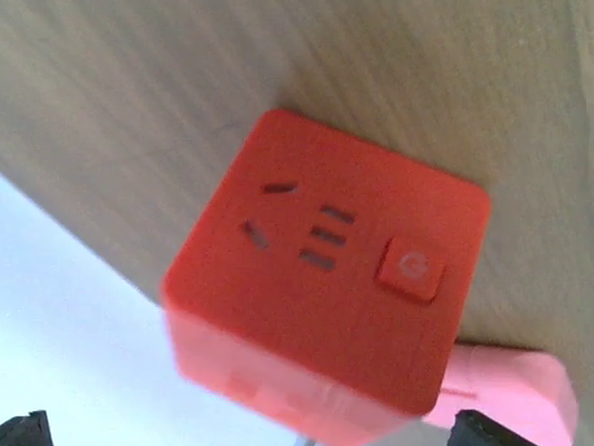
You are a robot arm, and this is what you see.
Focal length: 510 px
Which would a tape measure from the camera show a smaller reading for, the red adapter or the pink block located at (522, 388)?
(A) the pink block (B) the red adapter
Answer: (B) the red adapter
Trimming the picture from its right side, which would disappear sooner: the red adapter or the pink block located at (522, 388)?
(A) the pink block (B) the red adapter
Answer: (A) the pink block
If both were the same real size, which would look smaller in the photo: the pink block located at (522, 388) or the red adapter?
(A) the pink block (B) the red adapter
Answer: (A) the pink block
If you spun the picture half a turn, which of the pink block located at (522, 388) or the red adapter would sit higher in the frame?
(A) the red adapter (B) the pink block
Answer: (B) the pink block
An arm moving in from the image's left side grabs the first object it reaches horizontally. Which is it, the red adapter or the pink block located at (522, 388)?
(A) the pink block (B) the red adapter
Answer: (B) the red adapter
